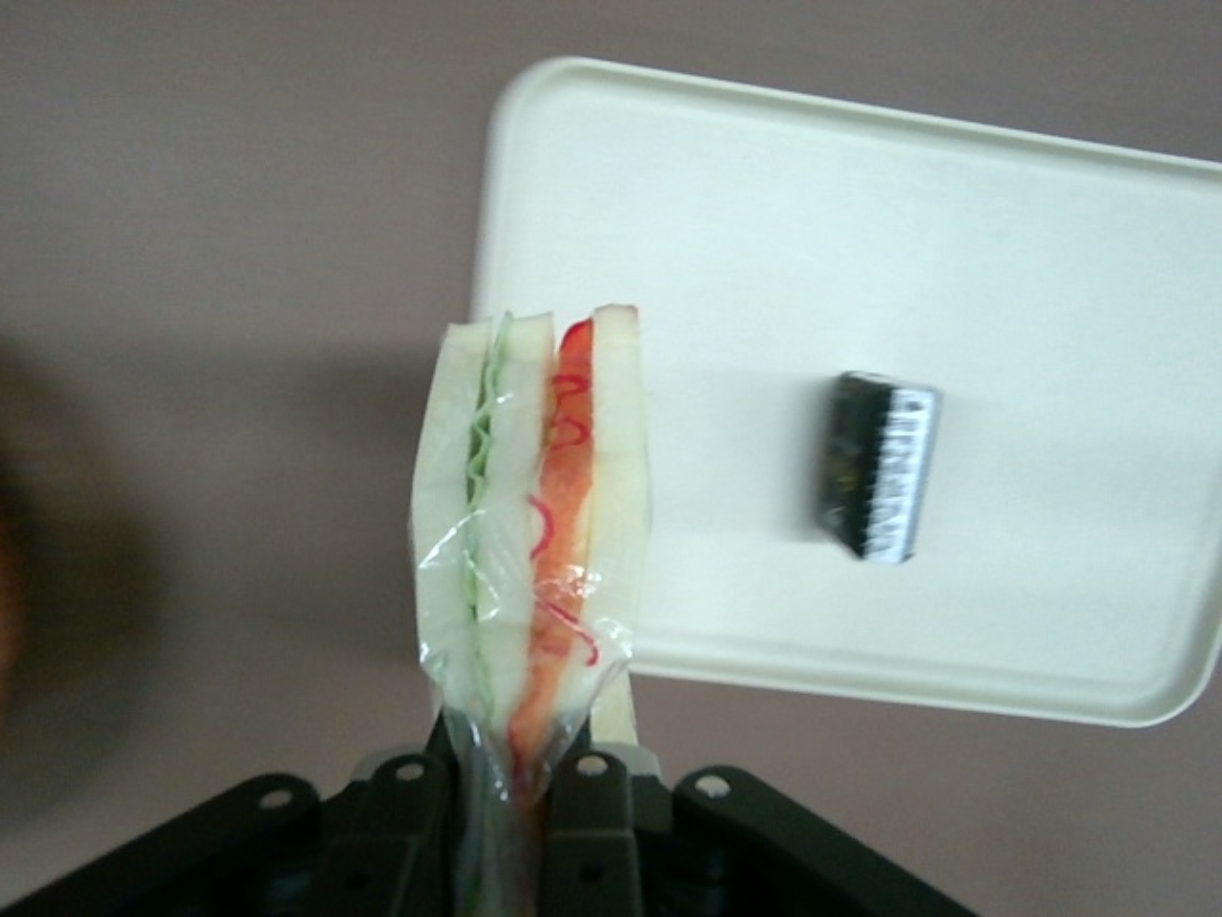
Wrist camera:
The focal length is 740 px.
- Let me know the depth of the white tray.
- The white tray sits about 33.3 cm away.
